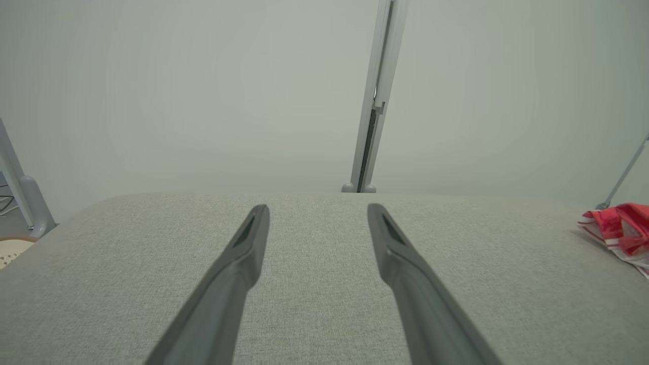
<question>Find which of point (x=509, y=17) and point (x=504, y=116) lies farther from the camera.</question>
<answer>Point (x=504, y=116).</answer>
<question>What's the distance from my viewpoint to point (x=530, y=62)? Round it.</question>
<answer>70 cm.</answer>
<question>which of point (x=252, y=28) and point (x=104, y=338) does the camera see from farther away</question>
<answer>Point (x=252, y=28).</answer>
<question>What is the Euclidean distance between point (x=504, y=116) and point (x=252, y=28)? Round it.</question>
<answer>78 cm.</answer>
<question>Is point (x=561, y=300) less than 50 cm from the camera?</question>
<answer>Yes.</answer>
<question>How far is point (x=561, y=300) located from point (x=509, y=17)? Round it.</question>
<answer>73 cm.</answer>
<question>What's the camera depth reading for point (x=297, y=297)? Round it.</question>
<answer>25 cm.</answer>
